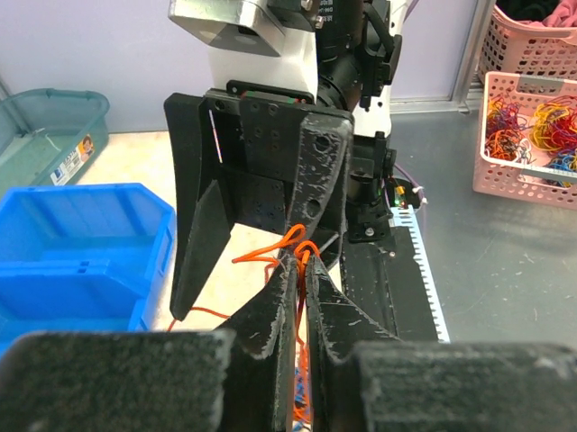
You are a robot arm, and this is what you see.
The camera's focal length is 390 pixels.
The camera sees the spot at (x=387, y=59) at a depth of 31.8 centimeters.
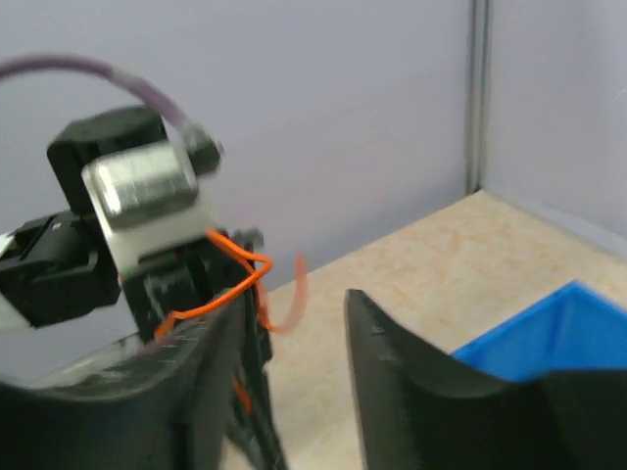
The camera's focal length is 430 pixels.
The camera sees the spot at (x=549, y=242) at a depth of 76.1 centimeters.
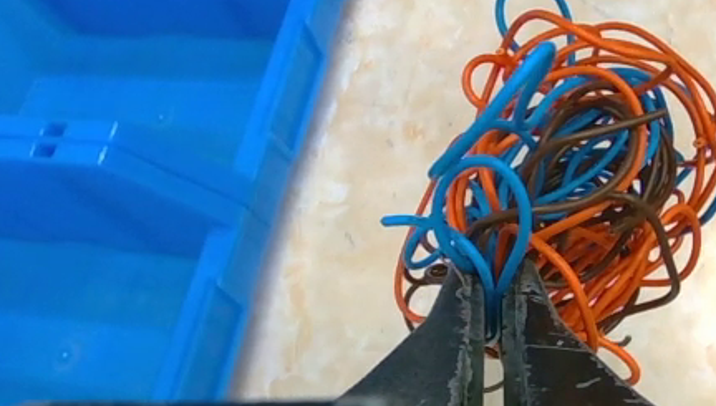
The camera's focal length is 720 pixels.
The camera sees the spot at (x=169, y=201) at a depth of 34.7 centimeters.
